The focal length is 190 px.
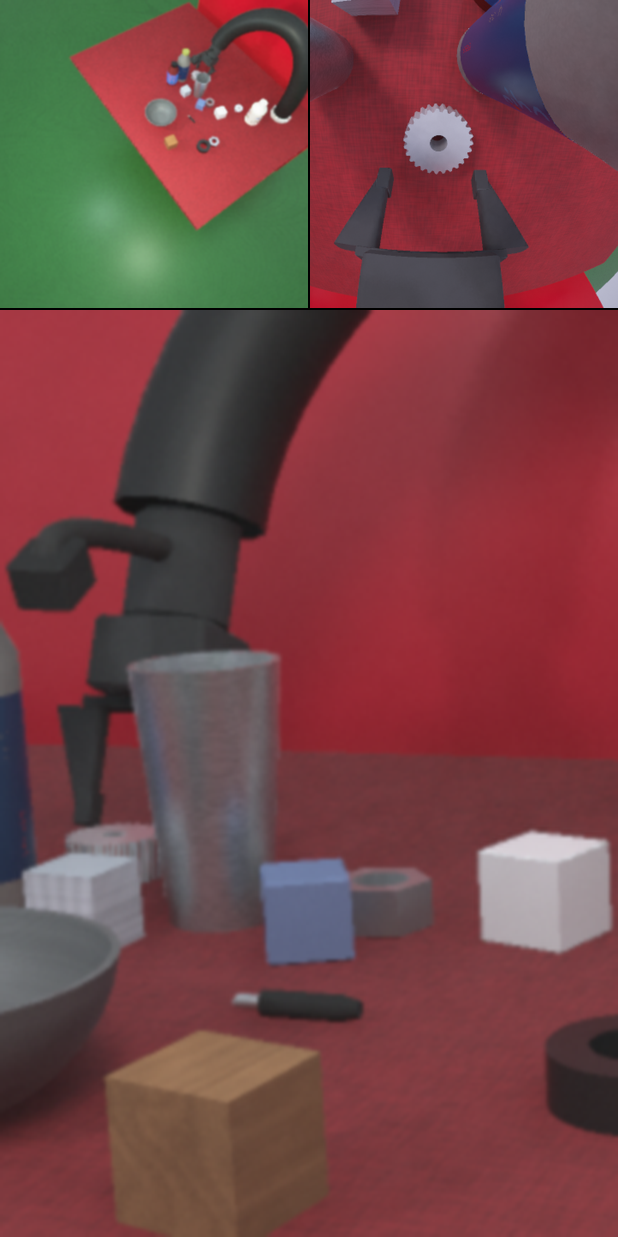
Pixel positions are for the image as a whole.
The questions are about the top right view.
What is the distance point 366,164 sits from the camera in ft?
0.48

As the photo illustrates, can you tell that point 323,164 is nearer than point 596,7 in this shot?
No

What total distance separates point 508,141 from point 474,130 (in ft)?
0.11

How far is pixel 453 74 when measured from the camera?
130 millimetres

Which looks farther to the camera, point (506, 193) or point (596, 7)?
point (506, 193)

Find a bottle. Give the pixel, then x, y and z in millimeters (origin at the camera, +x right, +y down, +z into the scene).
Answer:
(602, 75), at (21, -11, 21)

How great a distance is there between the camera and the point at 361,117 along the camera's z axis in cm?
12.9

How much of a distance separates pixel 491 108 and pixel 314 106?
0.471ft

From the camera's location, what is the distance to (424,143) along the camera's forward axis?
0.12 metres

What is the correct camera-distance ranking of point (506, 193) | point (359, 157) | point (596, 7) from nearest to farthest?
1. point (596, 7)
2. point (359, 157)
3. point (506, 193)

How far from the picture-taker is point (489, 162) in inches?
6.49

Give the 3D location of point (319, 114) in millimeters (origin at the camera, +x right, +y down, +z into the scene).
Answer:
(-114, -33, 120)

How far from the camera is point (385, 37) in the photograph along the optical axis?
4.29 inches

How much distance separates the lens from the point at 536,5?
2.9 centimetres

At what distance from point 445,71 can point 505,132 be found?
2.68 inches

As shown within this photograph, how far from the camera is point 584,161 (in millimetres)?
188

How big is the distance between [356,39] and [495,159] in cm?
14.7

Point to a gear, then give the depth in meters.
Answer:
(439, 148), 0.134 meters

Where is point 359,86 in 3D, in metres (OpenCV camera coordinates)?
(-0.075, -0.051, 0.119)
